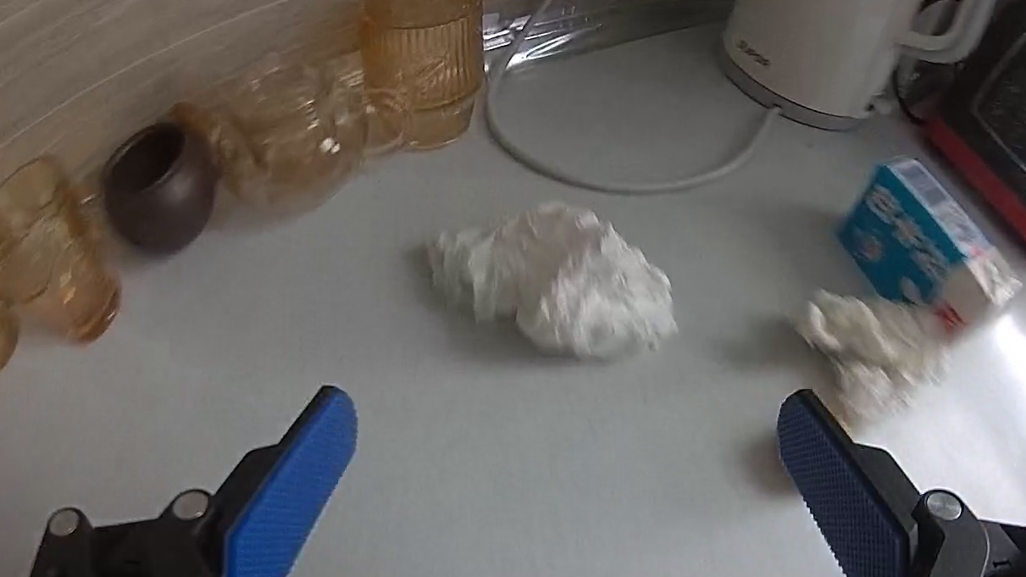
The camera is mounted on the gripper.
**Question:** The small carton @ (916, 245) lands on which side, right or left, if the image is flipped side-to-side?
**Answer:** Left.

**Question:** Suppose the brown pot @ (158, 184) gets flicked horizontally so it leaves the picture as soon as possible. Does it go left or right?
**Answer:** Left.

